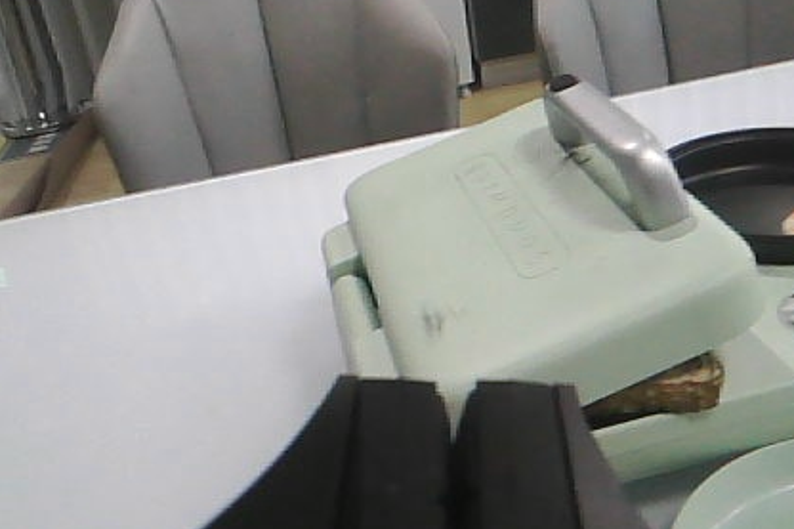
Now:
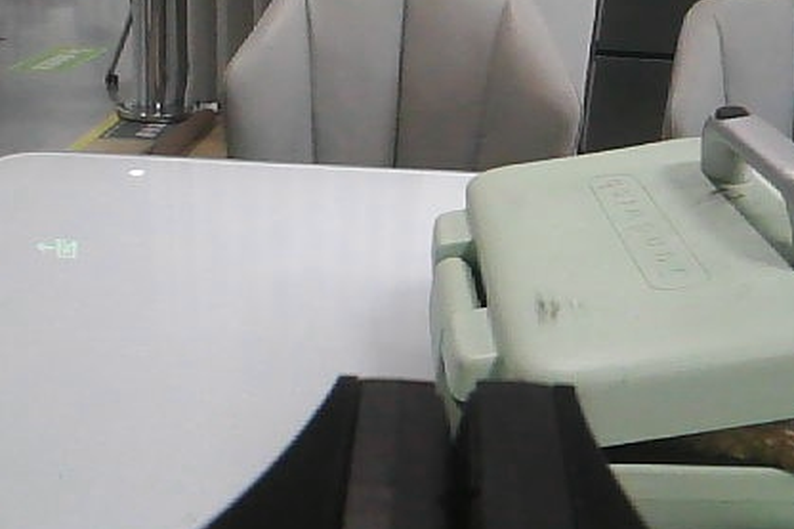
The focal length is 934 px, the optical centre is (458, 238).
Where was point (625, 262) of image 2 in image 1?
[496, 255]
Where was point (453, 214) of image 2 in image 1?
[337, 230]
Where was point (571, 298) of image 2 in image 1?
[453, 306]
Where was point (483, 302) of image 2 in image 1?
[379, 322]
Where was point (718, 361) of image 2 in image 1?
[588, 340]
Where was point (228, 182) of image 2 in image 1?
[122, 222]
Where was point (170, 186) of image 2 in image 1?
[66, 241]
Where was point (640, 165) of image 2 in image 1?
[497, 140]
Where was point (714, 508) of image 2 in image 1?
[617, 462]
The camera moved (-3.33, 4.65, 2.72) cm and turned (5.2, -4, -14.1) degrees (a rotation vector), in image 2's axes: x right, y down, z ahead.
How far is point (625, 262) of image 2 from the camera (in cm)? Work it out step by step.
Match in image 1: (496, 255)
Lens distortion: small
With the camera's turn undone = (496, 255) rotated by (-5.2, 4, 14.1) degrees = (546, 357)
Parallax in y = 357 - 262 = 95 px
Pixels from centre = 357 - 238 = 119 px
Depth = (focal length * move down - pixels from centre * move ahead) / parallax = (934 * 4.65 - 119 * 2.72) / 95 = (4343.1 - 323.68) / 95 = 4019.42 / 95 = 42.3 cm
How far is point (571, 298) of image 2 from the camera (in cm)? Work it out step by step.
Match in image 1: (453, 306)
Lens distortion: small
With the camera's turn undone = (453, 306) rotated by (-5.2, 4, 14.1) degrees = (491, 396)
Parallax in y = 396 - 298 = 98 px
Pixels from centre = 396 - 238 = 158 px
Depth = (focal length * move down - pixels from centre * move ahead) / parallax = (934 * 4.65 - 158 * 2.72) / 98 = (4343.1 - 429.76) / 98 = 3913.34 / 98 = 39.9 cm
